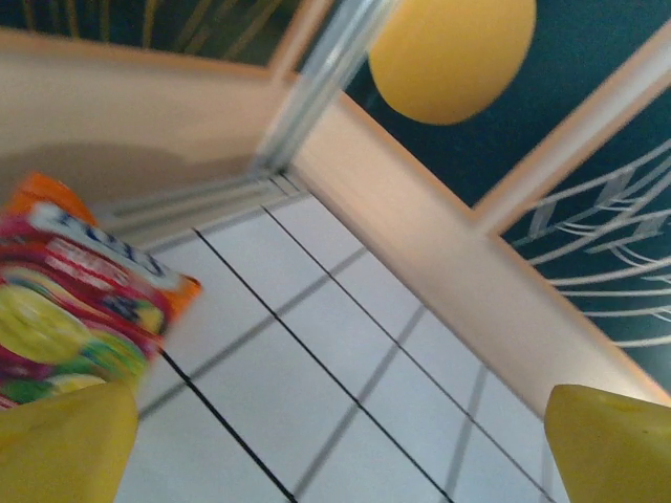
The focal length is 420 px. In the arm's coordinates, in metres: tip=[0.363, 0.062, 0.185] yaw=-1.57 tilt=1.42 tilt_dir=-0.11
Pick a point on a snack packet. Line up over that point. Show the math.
Snack packet: at (63, 303)
Spot straight below the gripper: below the picture
Offset right in the picture ≈ -0.080 m
Offset up in the picture ≈ 0.106 m
Picture right, in the arm's axes = (cos(yaw), sin(yaw)) = (cos(-1.57), sin(-1.57)) = (0.001, -1.000)
Picture up, in the arm's axes = (-sin(yaw), cos(yaw)) = (1.000, 0.001)
Move = offset right · picture right + offset up · picture up = -0.080 · (0.001, -1.000) + 0.106 · (1.000, 0.001) = (0.106, 0.080) m
New position = tip + move = (0.363, 0.062) + (0.106, 0.080) = (0.469, 0.142) m
Length of the move = √(0.106² + 0.080²) = 0.133 m
Lined up to begin with (within 0.02 m)? 0.133 ≥ 0.02, so no
